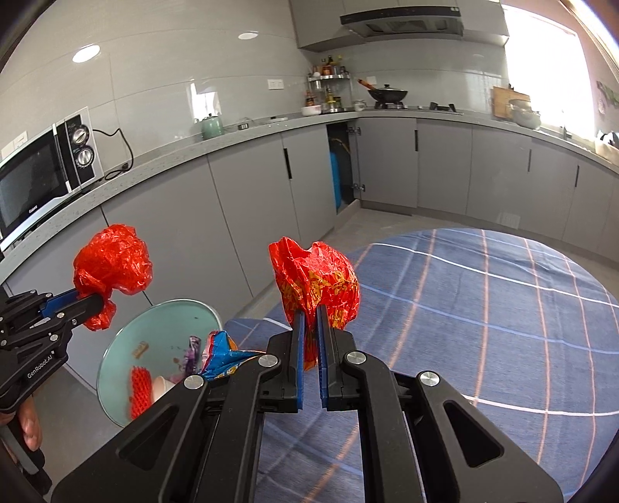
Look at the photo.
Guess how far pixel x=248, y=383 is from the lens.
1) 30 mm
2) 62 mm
2
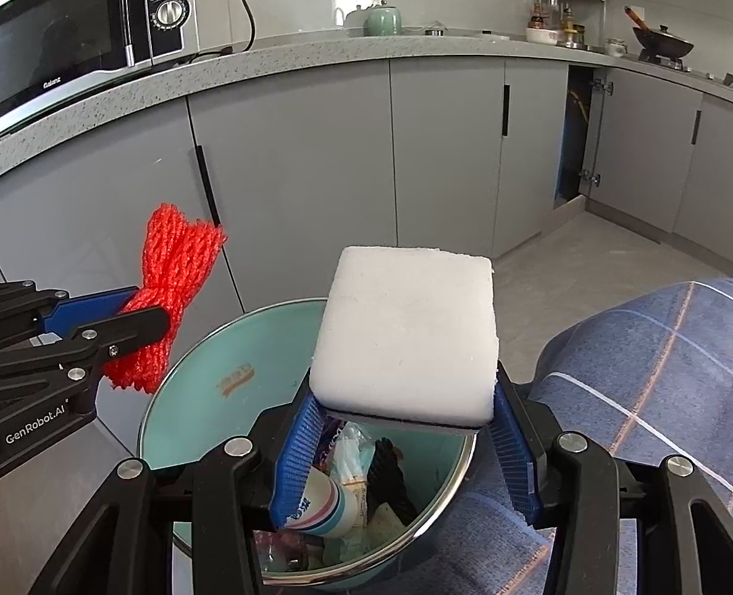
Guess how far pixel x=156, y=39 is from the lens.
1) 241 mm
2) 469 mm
2
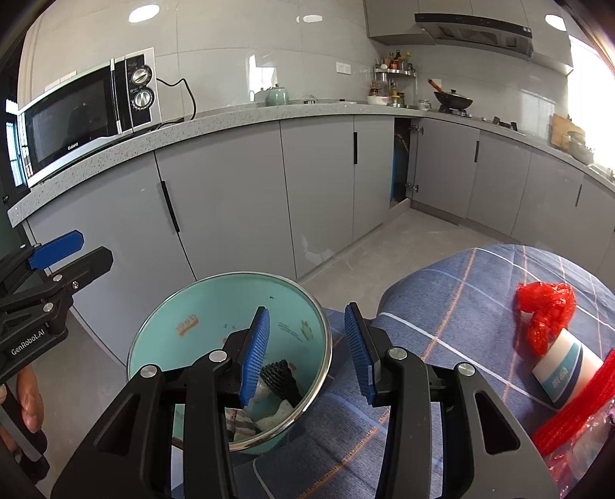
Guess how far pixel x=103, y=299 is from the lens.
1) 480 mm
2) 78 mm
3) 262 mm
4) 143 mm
1
